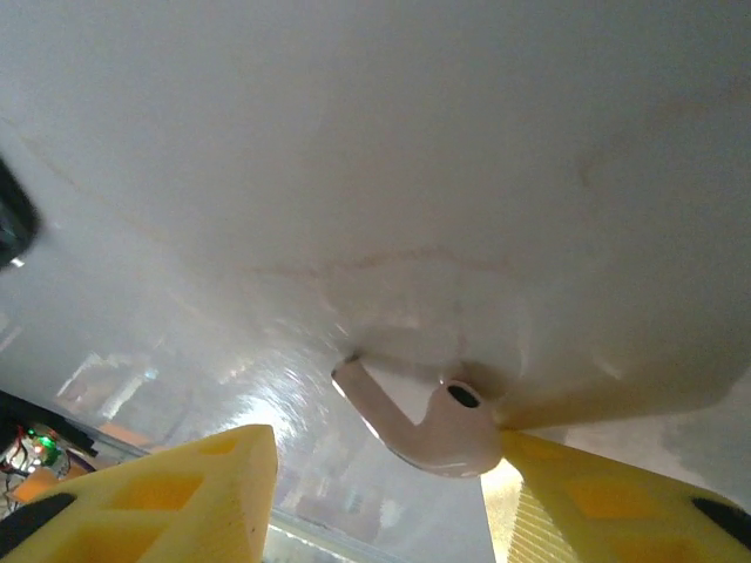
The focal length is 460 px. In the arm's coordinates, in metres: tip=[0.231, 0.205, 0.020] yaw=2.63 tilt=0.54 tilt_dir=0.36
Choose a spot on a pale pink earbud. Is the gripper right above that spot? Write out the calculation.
Pale pink earbud: pixel (454, 442)
Spot straight below the gripper: (394, 408)
Gap right in the image ≈ 0.013 m
Gap up in the image ≈ 0.018 m (measured in the arm's xy plane; from this camera angle, the point appears below the landing spot)
Image right, in the arm's axes = (cos(yaw), sin(yaw)) = (cos(2.63), sin(2.63)) = (-0.872, 0.490)
Image up, in the arm's axes = (-sin(yaw), cos(yaw)) = (-0.490, -0.872)
Move = gap right × image right + gap up × image up = 0.013 × (-0.872, 0.490) + 0.018 × (-0.490, -0.872) = (-0.020, -0.009) m
Target = tip + move = (0.231, 0.205) + (-0.020, -0.009) = (0.211, 0.196) m
Length of the move = √((-0.020)² + (-0.009)²) = 0.022 m
Lined up (within 0.02 m)? 0.022 ≥ 0.02, so no
